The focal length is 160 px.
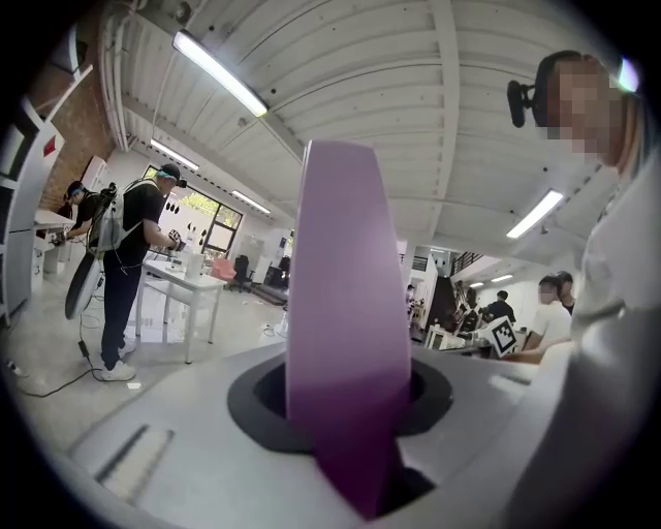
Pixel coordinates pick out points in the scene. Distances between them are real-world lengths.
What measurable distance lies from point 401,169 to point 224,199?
4760 millimetres

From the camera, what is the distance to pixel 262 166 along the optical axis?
2.67 meters

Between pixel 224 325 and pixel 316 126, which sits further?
pixel 224 325

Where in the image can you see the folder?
(336,309)

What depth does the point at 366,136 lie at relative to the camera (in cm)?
158.9

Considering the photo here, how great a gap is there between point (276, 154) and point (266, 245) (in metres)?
3.39

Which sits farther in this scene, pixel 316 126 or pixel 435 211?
pixel 435 211

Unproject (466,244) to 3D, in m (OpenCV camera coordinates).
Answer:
(3.132, -0.435, 3.044)

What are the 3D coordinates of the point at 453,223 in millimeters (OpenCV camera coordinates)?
(2490, -814, 2737)

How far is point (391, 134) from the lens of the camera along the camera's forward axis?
4.746ft

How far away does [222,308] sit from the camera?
8.730 feet

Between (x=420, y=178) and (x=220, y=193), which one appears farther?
(x=220, y=193)

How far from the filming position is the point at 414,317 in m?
5.25

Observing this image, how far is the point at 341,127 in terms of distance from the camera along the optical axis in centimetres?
153.6

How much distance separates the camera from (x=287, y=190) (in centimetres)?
343.6

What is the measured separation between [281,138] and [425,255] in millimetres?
8686

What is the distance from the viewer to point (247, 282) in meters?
4.89

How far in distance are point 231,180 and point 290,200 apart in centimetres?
154.0
